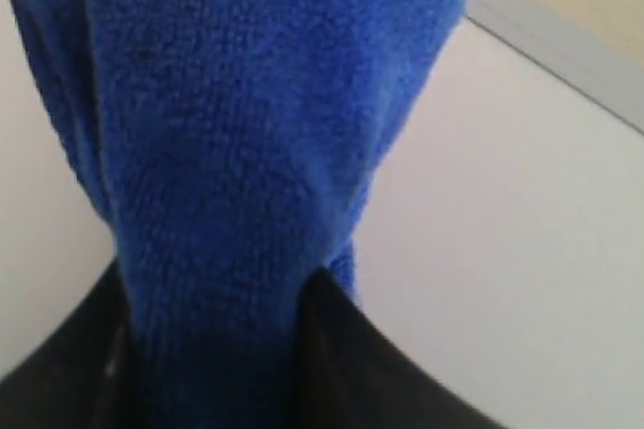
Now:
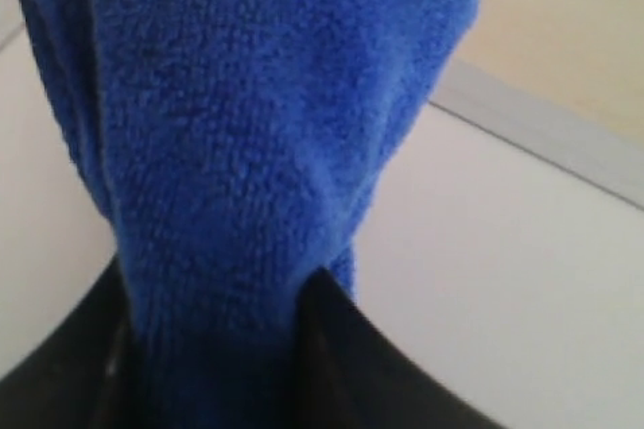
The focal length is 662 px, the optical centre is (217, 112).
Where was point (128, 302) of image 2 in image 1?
on the gripper
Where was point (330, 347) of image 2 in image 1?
on the gripper
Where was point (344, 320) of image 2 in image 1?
on the gripper
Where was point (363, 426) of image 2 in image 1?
on the gripper
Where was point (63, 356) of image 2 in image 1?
on the gripper
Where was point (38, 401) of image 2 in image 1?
on the gripper
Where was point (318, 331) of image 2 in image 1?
on the gripper
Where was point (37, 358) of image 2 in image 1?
on the gripper
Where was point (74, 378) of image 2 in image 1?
on the gripper
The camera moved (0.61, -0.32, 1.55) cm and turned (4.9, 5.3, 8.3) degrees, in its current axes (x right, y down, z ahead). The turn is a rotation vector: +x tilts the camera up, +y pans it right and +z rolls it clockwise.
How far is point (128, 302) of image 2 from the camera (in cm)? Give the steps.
Same point in image 1: it moves with the camera, so can't triangulate
Depth by eye ≈ 9.2 cm
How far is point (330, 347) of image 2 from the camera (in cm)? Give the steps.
Same point in image 1: it moves with the camera, so can't triangulate
Depth by eye ≈ 8.2 cm
